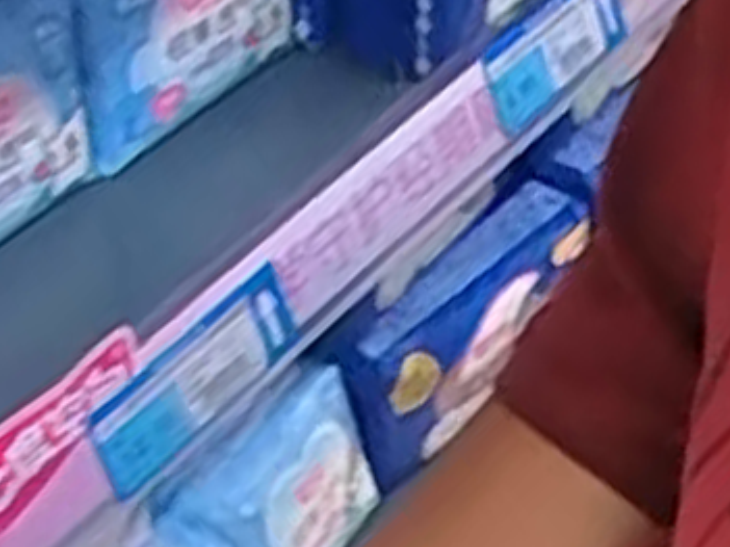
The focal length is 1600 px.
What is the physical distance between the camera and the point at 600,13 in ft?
2.360

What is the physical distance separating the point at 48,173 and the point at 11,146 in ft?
0.092

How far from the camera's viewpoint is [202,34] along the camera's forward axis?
0.616 meters

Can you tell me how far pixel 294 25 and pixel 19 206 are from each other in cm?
14.9

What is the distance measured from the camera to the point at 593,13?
2.347ft

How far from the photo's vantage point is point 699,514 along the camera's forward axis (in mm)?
310

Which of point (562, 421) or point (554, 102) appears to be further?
point (554, 102)

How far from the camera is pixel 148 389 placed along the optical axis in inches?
21.81

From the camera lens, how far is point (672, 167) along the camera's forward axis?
0.470m

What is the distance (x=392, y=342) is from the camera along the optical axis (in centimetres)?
78.0

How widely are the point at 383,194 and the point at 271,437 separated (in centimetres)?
15.2

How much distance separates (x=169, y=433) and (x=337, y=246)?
0.336 feet

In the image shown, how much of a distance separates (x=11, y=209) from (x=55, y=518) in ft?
0.398

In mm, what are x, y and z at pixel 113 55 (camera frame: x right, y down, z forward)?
(-94, -82, 589)

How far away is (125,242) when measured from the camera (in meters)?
0.625

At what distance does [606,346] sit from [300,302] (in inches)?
6.22

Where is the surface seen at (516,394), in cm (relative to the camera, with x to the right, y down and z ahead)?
(4.7, 3.7, 50.0)

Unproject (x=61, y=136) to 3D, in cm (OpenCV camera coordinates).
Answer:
(-11.3, -5.1, 58.6)

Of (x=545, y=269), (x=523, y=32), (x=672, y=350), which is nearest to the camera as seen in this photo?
(x=672, y=350)

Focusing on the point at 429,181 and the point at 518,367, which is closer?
the point at 518,367

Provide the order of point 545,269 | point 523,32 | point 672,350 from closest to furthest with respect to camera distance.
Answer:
point 672,350 < point 523,32 < point 545,269

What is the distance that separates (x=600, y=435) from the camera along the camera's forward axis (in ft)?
1.533
